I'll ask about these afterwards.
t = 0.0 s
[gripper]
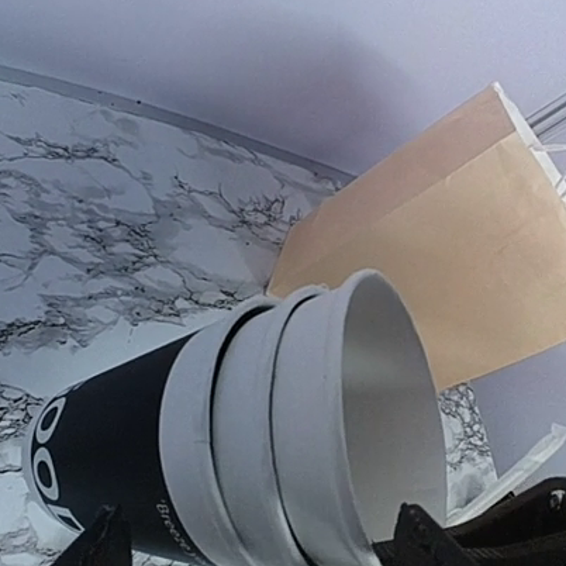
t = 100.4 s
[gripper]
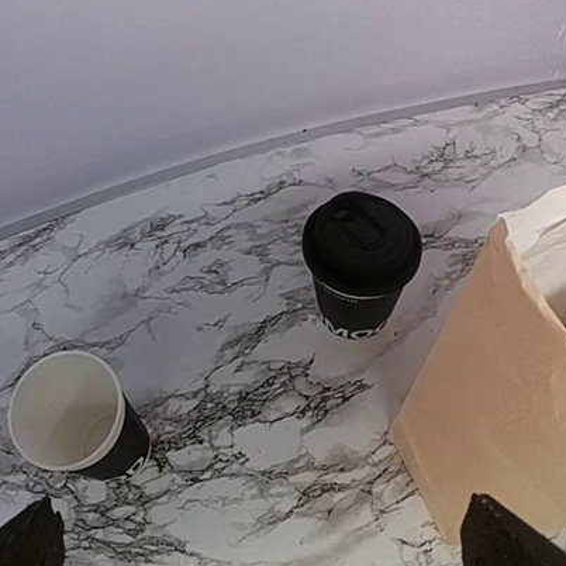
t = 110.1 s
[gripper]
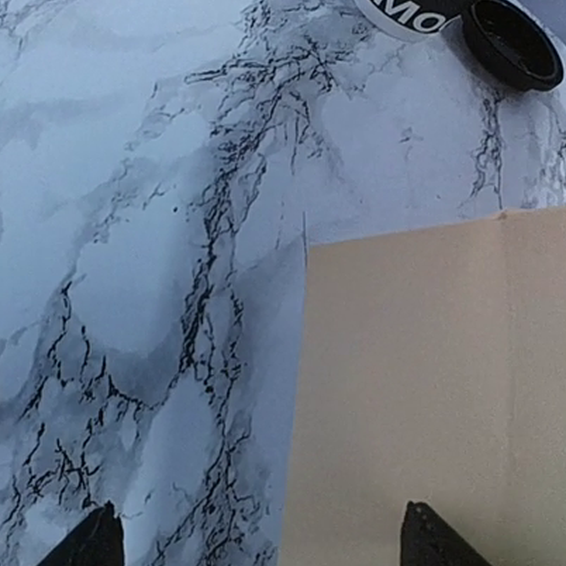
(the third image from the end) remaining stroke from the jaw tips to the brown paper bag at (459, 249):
27 cm
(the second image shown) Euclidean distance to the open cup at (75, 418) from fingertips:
27 cm
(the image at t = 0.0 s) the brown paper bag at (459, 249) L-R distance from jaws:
Right 16 cm
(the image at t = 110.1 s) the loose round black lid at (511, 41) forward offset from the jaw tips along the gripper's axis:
28 cm
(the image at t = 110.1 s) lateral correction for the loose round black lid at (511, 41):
Right
